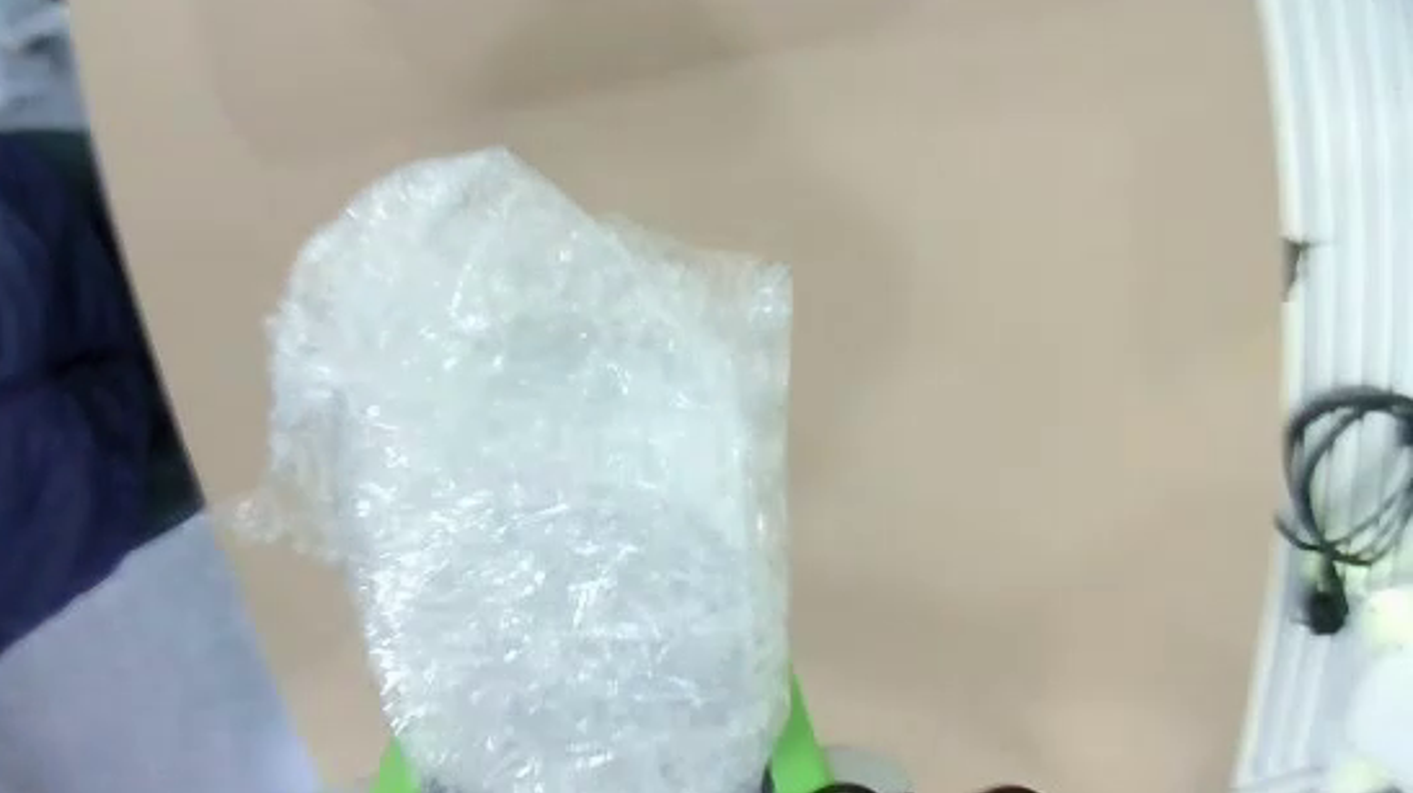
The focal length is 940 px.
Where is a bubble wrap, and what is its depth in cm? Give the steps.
Pixel: (530, 411)
Opposite edges: (354, 590), (783, 593)
Apparent size = sqrt((783 - 354)^2 + (593 - 590)^2) = 429 px
Real size ≈ 5.5 cm
Depth = focal length * real size / apparent size = 940 * 5.5 / 429 = 12.1 cm
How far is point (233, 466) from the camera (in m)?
0.49
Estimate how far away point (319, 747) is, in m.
0.56
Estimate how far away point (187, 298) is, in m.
0.46
